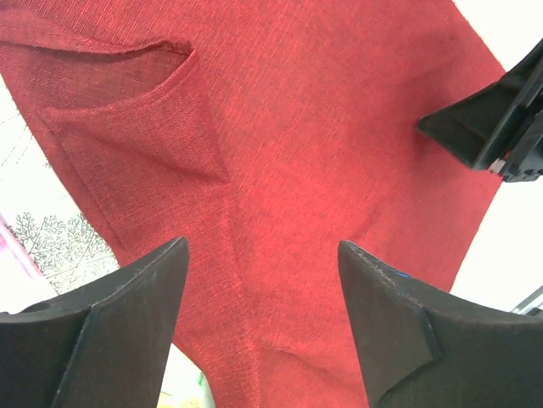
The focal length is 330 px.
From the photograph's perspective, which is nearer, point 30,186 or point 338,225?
point 30,186

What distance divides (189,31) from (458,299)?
221 millimetres

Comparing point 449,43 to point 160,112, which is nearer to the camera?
point 160,112

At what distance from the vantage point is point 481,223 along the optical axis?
380 mm

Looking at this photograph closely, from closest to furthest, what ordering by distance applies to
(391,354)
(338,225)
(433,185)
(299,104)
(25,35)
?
(391,354) < (25,35) < (299,104) < (338,225) < (433,185)

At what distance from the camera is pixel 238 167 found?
9.89 inches

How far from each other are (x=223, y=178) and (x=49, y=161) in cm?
11.1

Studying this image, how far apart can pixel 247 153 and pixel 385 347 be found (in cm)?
18.4

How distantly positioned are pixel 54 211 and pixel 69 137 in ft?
0.15

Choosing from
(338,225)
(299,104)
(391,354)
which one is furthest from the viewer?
(338,225)

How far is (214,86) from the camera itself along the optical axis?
0.767ft

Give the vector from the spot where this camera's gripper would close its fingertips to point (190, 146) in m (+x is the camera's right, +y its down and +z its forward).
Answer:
(-0.051, -0.060, 0.084)

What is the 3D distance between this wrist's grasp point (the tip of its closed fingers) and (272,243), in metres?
0.12

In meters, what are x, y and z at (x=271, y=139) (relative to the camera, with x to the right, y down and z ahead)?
(0.005, -0.052, 0.258)

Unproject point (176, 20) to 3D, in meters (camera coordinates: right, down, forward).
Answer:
(-0.058, -0.122, 0.217)

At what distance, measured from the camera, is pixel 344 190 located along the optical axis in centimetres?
29.3

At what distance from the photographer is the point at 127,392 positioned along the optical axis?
0.289ft

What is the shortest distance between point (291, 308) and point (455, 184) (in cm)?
22.0

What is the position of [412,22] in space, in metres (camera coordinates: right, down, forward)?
(0.132, -0.165, 0.294)

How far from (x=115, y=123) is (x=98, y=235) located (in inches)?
2.93

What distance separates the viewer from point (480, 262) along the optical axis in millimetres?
392

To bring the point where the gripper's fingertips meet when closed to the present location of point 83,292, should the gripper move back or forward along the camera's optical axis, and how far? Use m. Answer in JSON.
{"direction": "back", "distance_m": 0.063}

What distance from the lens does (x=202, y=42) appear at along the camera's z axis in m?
0.23

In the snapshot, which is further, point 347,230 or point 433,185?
point 433,185

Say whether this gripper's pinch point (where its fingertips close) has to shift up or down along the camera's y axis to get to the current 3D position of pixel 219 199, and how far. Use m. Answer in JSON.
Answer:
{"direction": "up", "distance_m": 0.024}

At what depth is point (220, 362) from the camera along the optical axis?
257 millimetres

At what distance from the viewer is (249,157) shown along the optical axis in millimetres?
253
